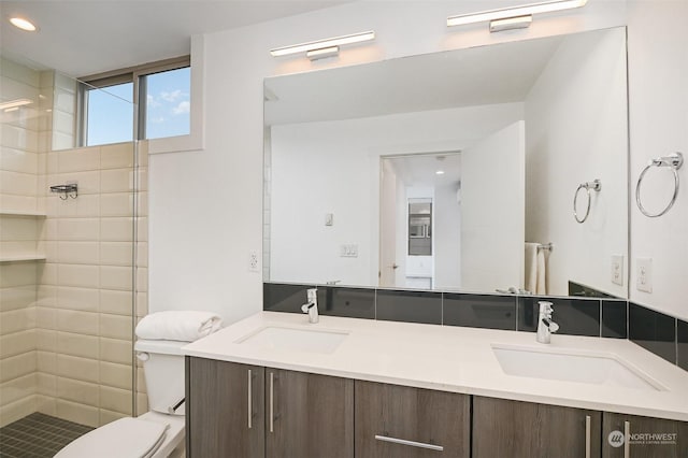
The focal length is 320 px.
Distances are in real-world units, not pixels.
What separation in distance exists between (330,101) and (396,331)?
1.20 meters

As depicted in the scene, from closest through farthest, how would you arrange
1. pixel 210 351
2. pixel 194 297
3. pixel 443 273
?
pixel 210 351 < pixel 443 273 < pixel 194 297

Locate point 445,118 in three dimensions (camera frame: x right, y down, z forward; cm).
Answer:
(49, -53, 152)

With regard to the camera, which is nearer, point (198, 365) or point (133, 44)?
point (198, 365)

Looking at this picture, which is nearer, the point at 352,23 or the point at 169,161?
the point at 352,23

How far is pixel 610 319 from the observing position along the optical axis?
4.17 ft

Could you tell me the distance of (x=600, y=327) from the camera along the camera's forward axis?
128 cm

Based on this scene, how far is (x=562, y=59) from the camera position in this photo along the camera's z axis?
53.2 inches

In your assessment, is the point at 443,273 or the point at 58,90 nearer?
the point at 443,273

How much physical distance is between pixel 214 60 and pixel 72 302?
1764 mm

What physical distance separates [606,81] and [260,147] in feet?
5.24

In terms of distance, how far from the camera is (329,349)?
1408 mm

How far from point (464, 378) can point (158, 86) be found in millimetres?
2495

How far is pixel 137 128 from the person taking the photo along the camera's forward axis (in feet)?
6.85

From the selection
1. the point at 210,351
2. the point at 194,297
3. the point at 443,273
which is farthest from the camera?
the point at 194,297

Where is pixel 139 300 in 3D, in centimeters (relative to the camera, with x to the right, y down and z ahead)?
(-130, 45, 201)

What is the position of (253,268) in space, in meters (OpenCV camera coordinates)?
(-0.50, 0.22, 1.75)

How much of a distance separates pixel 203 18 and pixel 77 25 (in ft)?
2.33

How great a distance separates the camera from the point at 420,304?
152 cm

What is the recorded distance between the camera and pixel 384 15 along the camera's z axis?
5.05 feet

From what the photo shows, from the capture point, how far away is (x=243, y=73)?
1776 millimetres

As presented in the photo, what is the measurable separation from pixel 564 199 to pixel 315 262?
1194 millimetres

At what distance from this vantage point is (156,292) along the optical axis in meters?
1.97
